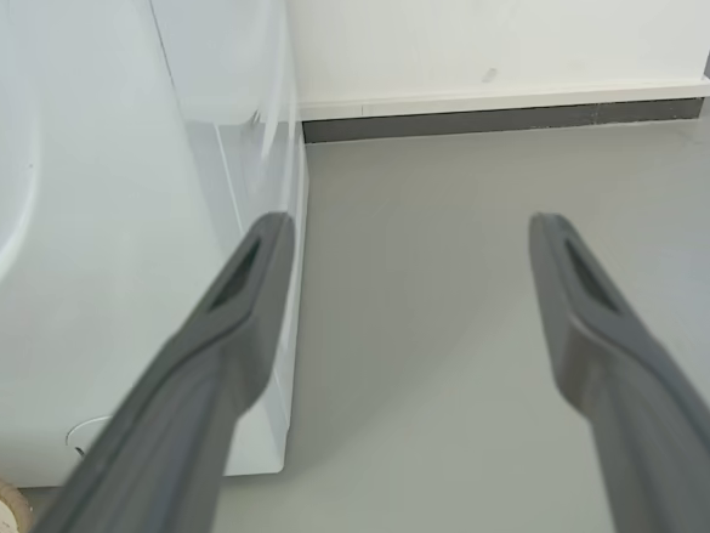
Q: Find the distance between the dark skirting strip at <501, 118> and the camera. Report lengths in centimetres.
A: 97.6
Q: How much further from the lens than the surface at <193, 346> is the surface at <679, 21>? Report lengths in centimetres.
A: 76.7
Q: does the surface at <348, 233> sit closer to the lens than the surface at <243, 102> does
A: No
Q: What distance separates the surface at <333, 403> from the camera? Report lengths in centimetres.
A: 65.9
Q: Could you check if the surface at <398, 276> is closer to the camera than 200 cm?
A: Yes
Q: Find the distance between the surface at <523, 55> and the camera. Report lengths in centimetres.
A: 89.8
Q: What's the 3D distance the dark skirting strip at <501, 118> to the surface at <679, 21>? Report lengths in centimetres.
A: 31.1
